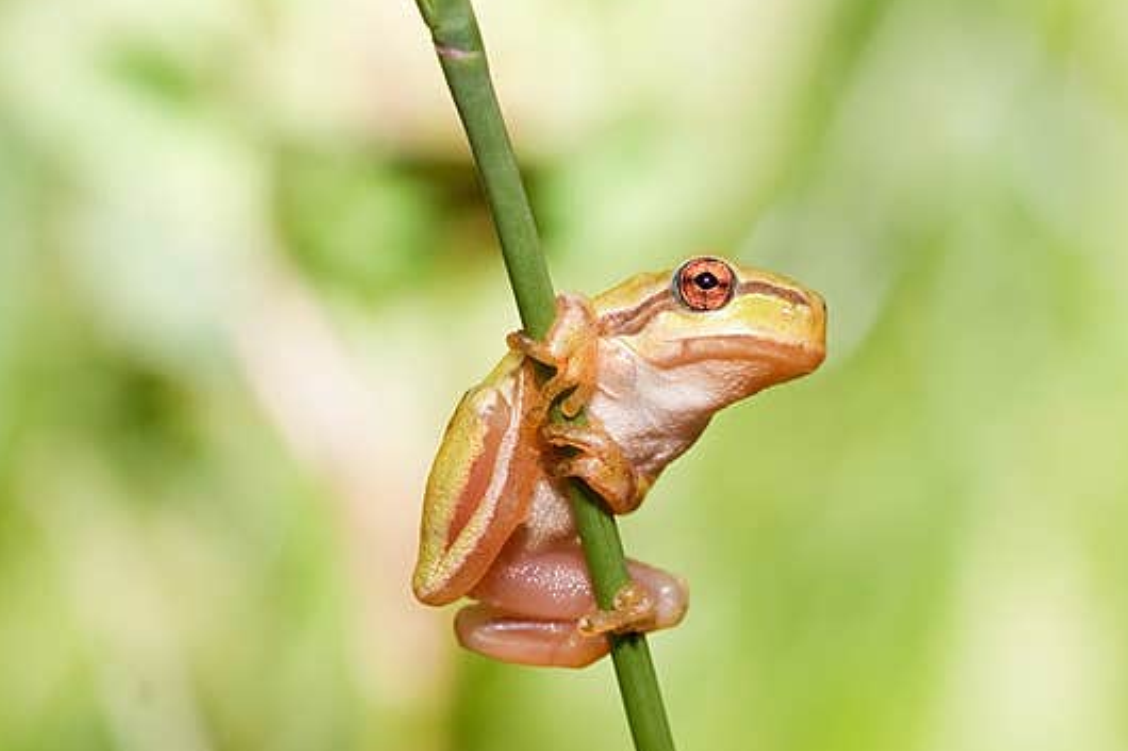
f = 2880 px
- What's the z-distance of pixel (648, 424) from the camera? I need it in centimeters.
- ~19.4 cm
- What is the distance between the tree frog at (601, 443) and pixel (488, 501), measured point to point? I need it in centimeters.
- ~1.7 cm
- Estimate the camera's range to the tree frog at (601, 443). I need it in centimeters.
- ~18.3 cm
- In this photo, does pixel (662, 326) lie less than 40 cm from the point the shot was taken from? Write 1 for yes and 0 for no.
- 1
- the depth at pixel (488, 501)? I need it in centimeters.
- ~19.9 cm
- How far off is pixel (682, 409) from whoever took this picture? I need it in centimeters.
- ~19.6 cm
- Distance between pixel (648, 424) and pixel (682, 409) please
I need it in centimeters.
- ~0.3 cm
